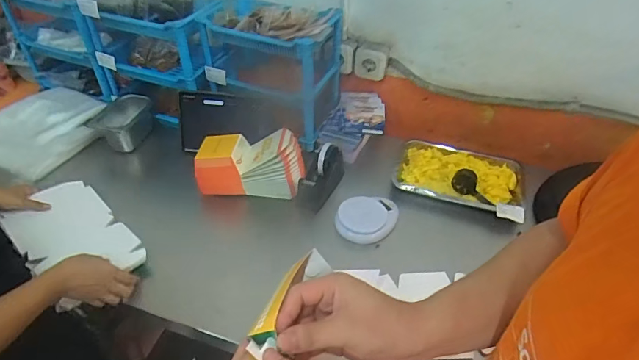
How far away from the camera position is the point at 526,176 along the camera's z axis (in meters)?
1.086

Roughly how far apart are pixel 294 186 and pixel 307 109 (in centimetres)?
26.7

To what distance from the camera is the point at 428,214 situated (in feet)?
3.125

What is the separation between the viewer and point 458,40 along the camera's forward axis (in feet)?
3.336

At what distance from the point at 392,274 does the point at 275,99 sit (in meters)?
0.549

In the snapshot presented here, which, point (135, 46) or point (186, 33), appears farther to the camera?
point (135, 46)

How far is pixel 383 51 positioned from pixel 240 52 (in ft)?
1.184

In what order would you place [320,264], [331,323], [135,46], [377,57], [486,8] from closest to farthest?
1. [331,323]
2. [320,264]
3. [486,8]
4. [377,57]
5. [135,46]

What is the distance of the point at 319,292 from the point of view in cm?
38.7

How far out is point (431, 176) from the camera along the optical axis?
1.021 meters

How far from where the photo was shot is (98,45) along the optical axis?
1.195m

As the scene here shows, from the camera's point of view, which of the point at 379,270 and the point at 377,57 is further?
the point at 377,57

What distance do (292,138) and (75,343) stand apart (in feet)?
2.016

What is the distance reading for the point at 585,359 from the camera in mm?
247

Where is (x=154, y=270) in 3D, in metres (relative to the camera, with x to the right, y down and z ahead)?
(-0.334, 0.184, 0.855)

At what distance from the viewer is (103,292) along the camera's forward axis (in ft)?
2.436

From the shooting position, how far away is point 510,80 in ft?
3.328

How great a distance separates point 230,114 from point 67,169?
42.0 centimetres

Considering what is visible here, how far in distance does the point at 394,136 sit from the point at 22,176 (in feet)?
3.181

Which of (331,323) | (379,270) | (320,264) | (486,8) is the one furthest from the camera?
(486,8)

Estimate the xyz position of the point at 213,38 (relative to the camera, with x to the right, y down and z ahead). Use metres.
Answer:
(-0.265, -0.353, 1.054)

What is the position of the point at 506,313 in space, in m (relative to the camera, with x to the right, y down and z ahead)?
(0.178, 0.127, 0.401)
